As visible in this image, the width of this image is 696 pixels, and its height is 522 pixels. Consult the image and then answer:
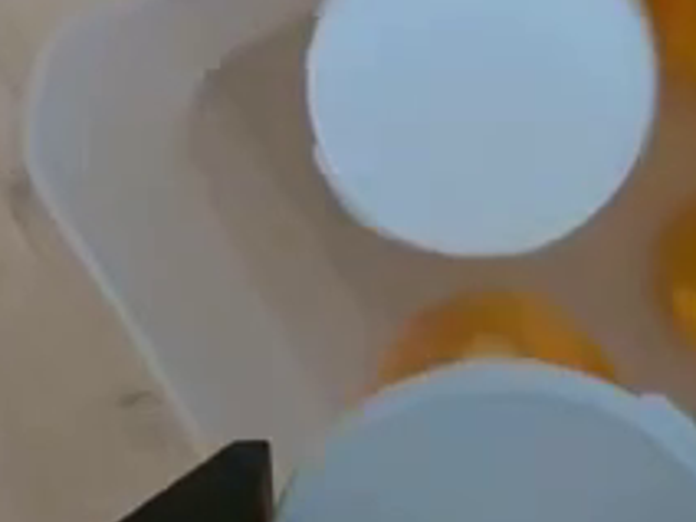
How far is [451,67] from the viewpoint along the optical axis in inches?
5.30

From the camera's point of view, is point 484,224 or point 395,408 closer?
point 395,408

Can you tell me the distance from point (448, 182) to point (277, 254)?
0.245 ft

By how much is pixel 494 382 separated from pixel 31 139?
13.8 cm

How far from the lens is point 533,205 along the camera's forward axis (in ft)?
0.450

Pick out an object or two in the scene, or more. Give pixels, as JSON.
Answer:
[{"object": "clear plastic bin", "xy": [116, 195]}]

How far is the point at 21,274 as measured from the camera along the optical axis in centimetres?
20.7

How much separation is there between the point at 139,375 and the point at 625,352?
0.096 m

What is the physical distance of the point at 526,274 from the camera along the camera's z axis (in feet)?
0.681

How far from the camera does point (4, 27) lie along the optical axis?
0.200 metres

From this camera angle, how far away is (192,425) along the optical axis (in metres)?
0.212

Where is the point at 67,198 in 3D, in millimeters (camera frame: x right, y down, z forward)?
(-53, -12, 205)

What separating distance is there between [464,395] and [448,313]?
108 millimetres

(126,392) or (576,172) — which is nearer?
(576,172)

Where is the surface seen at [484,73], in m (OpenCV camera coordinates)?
(0.017, -0.023, 0.135)

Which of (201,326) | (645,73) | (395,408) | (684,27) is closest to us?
(395,408)

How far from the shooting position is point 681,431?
3.72 inches

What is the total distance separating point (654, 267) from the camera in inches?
8.12
